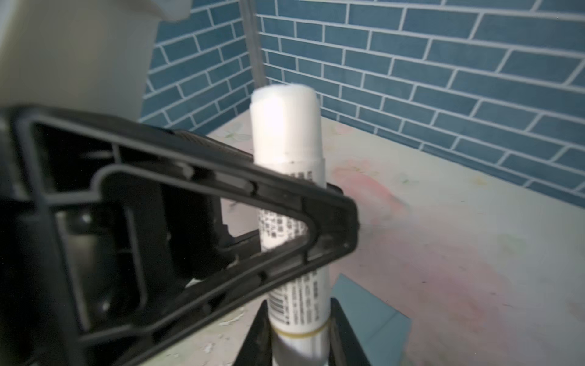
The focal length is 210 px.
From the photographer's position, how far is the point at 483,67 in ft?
1.25

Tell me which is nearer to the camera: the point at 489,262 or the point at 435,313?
the point at 435,313

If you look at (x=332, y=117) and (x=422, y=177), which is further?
(x=332, y=117)

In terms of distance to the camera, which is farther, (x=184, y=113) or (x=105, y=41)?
(x=184, y=113)

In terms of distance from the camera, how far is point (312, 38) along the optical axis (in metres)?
0.55

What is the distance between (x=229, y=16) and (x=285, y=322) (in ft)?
2.47

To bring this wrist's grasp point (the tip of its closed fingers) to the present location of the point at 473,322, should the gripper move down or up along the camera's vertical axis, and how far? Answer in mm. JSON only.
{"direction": "down", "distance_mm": 117}

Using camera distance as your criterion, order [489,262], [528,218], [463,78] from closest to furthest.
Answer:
[489,262]
[528,218]
[463,78]

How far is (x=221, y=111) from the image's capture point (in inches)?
26.96

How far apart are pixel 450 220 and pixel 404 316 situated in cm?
19.7

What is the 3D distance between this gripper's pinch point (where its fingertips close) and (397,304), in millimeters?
275

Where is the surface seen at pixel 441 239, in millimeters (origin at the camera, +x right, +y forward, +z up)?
(252, 361, -78)

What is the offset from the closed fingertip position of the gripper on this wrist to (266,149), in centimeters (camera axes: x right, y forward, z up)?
(-0.8, -3.5, 6.2)

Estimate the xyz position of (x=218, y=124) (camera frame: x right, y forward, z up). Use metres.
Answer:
(-0.266, 0.696, 0.212)

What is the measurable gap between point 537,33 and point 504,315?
1.324ft

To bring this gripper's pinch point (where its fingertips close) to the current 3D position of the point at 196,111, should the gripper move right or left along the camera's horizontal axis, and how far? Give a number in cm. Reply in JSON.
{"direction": "left", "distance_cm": 30.2}

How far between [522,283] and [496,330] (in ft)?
0.30

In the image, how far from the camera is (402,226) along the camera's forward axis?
38.1cm

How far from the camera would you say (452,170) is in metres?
0.46

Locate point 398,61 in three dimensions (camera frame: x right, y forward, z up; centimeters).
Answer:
(22.5, 46.0, 27.2)

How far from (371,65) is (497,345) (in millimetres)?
531

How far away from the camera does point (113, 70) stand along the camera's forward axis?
0.07 metres

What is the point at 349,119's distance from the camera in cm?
62.7

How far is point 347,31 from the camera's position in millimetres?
488

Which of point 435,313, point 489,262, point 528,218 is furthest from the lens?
point 528,218

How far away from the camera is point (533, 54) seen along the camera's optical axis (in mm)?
335

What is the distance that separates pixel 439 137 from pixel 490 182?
0.14m
